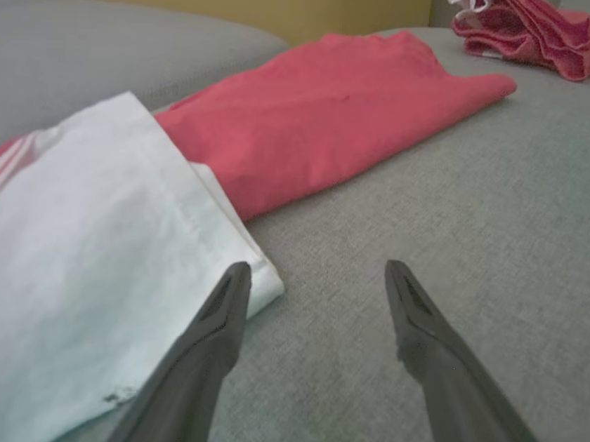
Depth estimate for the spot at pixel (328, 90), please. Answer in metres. Around 0.219m.
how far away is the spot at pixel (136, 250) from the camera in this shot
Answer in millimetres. 126mm from the camera.
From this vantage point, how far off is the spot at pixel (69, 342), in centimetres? Approximately 11.0cm.
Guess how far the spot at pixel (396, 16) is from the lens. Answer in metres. The camera is 0.669m from the spot at pixel (396, 16).
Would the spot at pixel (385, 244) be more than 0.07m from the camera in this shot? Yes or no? yes
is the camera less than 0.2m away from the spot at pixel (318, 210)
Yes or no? yes
